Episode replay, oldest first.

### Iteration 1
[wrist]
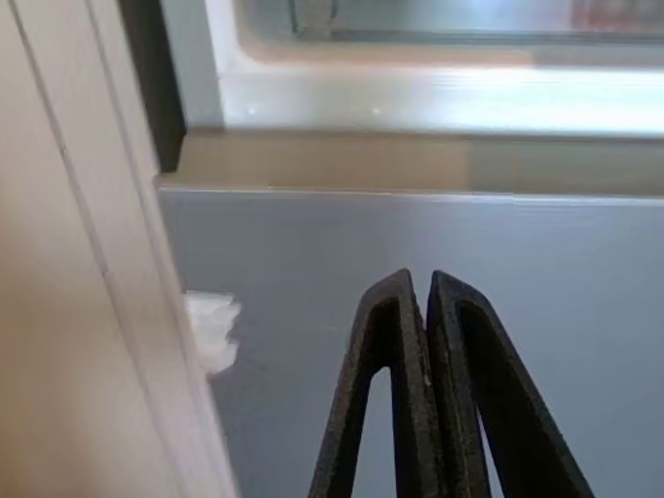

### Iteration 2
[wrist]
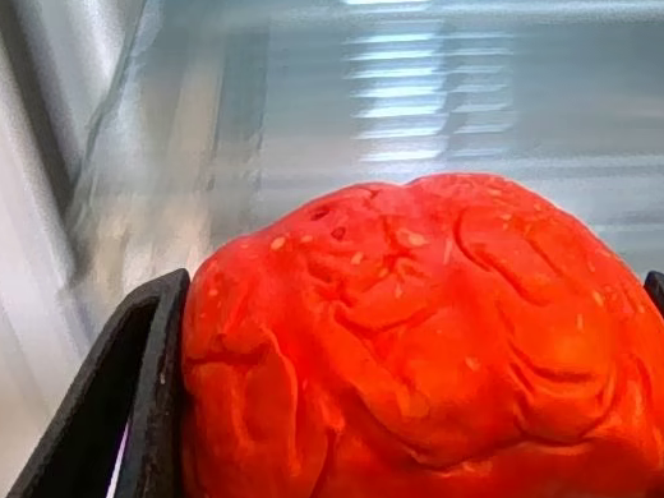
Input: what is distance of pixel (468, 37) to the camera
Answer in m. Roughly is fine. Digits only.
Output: 0.60
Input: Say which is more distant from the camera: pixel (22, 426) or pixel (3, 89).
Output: pixel (22, 426)
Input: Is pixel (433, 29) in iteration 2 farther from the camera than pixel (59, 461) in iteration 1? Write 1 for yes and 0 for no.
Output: 0
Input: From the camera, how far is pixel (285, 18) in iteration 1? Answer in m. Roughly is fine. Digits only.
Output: 0.56
